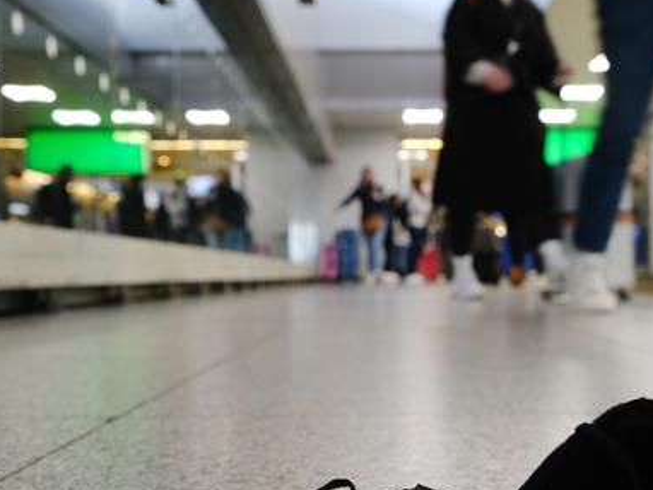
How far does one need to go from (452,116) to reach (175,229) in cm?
363

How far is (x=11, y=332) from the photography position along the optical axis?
138 inches

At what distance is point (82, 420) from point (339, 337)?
1.87 m

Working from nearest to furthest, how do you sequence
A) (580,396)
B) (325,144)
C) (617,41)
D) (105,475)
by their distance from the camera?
(105,475)
(580,396)
(617,41)
(325,144)

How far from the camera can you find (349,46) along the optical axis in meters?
18.2

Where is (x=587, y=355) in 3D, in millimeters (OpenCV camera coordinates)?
(690, 294, 2373)

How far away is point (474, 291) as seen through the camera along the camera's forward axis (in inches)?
271

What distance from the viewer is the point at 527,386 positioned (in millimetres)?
1747

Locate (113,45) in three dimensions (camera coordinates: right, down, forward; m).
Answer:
(-1.58, -1.48, 6.87)

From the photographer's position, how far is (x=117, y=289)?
665 cm

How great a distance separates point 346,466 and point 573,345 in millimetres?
1840

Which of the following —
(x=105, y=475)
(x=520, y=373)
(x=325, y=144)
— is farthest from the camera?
(x=325, y=144)

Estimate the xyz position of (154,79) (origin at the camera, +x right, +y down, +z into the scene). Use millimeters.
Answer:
(-1477, -1425, 7952)

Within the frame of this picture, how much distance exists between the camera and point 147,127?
7817 mm

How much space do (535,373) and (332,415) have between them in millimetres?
739

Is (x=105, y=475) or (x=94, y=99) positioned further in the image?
(x=94, y=99)

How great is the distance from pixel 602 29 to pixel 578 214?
2.94ft

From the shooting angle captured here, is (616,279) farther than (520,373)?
Yes

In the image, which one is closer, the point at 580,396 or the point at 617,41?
the point at 580,396

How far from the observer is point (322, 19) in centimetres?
1754

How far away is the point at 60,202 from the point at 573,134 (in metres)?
11.6

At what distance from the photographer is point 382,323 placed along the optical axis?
4.03 metres

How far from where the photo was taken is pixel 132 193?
7.14 metres
